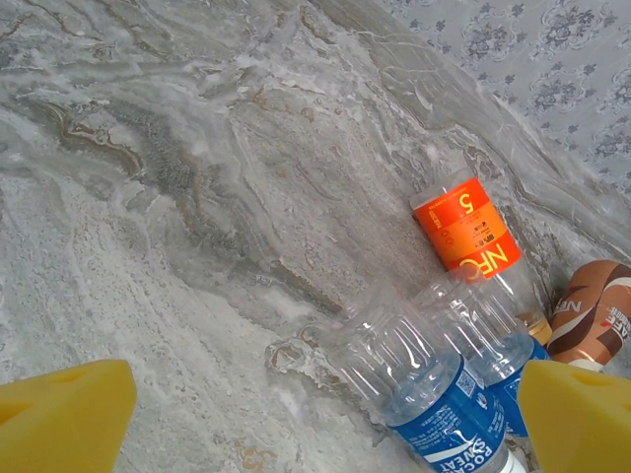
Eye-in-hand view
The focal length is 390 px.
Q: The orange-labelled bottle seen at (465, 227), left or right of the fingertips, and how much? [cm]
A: right 11.1 cm
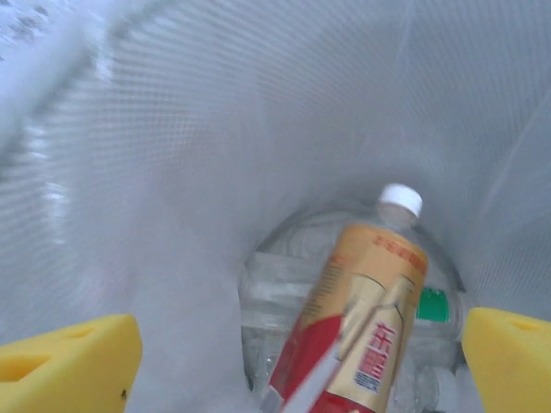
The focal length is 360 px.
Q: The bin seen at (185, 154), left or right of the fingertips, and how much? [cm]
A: left 5.9 cm
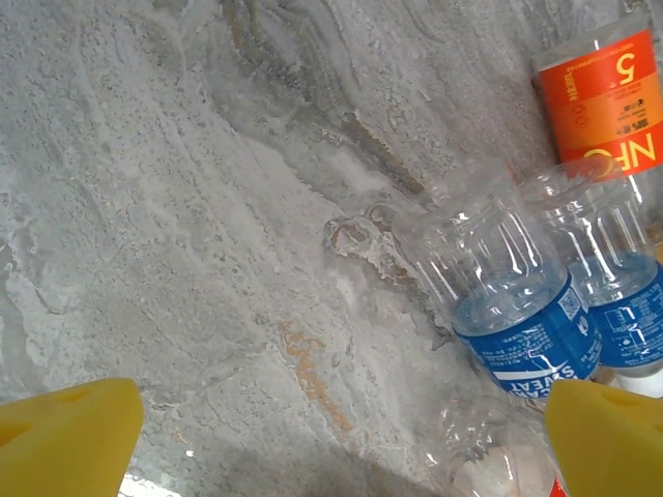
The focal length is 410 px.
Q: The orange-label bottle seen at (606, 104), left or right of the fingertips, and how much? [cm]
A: right 15.2 cm
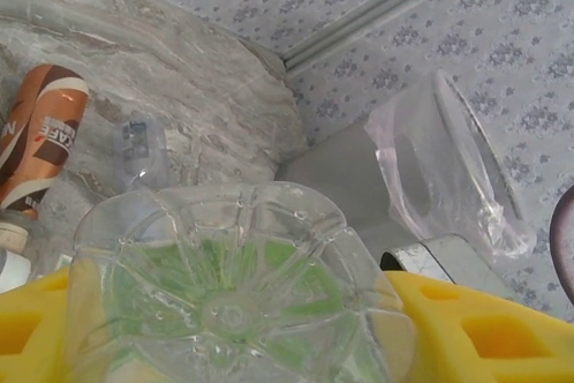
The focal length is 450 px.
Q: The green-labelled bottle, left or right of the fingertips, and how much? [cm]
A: left 0.3 cm
